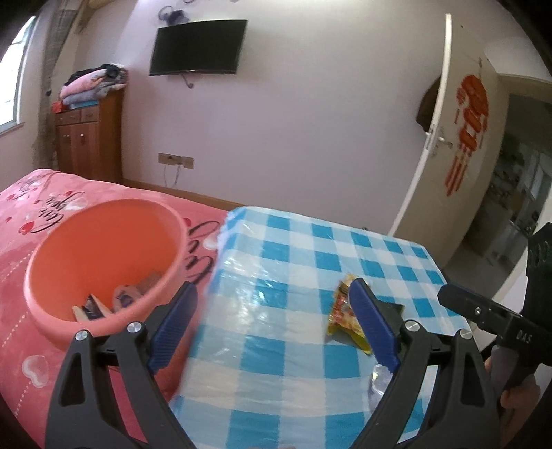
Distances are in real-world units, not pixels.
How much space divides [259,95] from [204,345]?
142.5 centimetres

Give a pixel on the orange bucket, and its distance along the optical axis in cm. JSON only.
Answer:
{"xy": [100, 263], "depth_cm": 23.6}

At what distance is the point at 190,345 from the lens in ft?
0.759

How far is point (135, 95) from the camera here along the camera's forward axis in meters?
1.251

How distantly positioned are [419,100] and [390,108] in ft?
0.886

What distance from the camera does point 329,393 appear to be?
0.203 meters

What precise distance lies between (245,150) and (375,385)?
149.0 cm

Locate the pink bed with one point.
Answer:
[20, 345]

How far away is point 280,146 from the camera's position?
139.9 cm

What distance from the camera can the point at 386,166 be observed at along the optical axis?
53.22 inches

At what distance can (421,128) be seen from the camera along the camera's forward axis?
3.771ft

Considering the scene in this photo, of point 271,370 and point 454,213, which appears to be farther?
point 454,213

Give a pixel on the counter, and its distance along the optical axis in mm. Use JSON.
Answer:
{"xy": [293, 387], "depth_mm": 207}

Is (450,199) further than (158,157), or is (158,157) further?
(158,157)

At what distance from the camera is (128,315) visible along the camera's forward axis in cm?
11.5

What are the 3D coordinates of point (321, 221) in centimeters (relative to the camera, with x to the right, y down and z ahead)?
(13.4, -1.1, 57.2)

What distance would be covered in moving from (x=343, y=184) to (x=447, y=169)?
777 millimetres

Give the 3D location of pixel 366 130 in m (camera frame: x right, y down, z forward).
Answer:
(0.644, -0.650, 1.249)

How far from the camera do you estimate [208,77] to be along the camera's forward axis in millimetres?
1177
